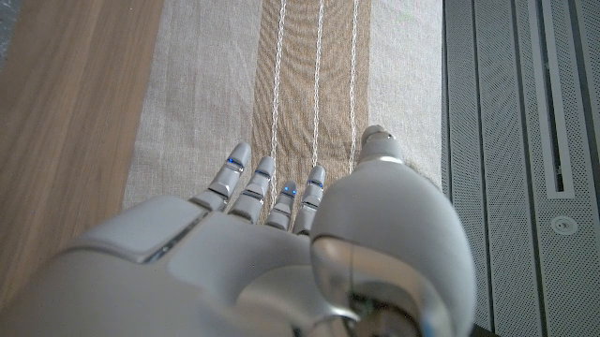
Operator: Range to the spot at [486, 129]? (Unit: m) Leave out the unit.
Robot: 1.158
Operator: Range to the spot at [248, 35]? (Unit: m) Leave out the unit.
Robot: 0.525
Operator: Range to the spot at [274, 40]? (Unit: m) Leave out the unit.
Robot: 0.542
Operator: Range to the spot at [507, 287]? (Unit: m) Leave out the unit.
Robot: 1.014
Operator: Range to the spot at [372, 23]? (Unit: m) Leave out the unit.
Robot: 0.639
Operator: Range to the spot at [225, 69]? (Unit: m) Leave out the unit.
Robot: 0.499
